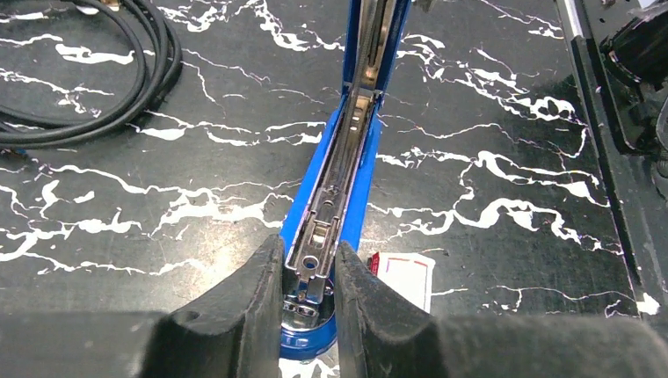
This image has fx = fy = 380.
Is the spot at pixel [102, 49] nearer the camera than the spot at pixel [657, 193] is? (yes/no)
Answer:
yes
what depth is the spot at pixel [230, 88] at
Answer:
about 278mm
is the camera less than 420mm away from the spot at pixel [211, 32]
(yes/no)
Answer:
yes
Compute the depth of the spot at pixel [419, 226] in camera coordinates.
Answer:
about 264mm
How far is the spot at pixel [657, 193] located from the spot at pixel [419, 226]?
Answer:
about 219mm
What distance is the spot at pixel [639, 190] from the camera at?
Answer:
about 324mm
